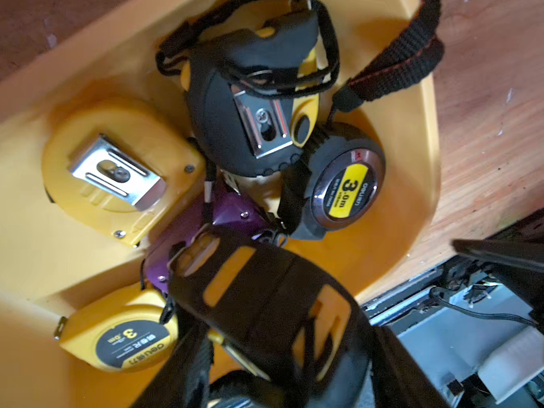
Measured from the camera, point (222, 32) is 123 mm away.
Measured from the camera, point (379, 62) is 96 mm away.
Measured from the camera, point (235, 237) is 112 mm away.
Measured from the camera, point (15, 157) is 126 mm away.
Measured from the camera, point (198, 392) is 82 mm away.
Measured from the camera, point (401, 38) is 88 mm away.
